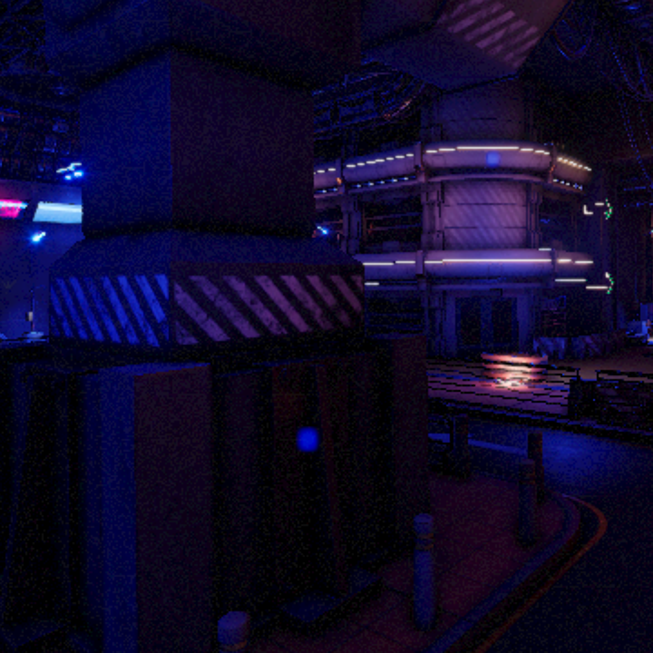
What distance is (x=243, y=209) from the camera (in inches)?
269

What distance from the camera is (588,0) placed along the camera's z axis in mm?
13887

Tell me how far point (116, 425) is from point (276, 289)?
221 cm

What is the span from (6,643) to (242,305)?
12.4 feet

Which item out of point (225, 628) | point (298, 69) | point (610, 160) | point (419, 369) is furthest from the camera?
point (610, 160)

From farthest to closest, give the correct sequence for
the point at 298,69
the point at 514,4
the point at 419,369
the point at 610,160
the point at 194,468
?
1. the point at 610,160
2. the point at 514,4
3. the point at 419,369
4. the point at 298,69
5. the point at 194,468

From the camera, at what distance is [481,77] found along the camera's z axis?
10675 millimetres

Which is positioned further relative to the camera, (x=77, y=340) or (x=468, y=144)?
(x=468, y=144)

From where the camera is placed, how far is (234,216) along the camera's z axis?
22.2 ft

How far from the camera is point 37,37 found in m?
14.7

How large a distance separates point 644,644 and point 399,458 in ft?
10.7

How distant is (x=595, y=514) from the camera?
28.3 feet

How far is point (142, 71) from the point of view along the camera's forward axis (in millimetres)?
6518

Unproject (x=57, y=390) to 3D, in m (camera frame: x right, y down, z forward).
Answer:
(-2.58, 0.59, 6.27)

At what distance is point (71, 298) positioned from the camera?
749cm

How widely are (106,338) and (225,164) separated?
91.8 inches

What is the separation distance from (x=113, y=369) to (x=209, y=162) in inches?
96.8

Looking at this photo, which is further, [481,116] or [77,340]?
[481,116]

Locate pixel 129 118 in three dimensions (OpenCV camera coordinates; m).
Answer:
(-2.16, -2.38, 6.77)

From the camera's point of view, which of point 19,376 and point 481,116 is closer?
point 19,376

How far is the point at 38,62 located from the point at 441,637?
24.3 m

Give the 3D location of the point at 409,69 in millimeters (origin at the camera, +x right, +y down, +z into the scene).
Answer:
(1583, -4868, 10450)

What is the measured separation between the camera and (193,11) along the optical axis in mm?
5909
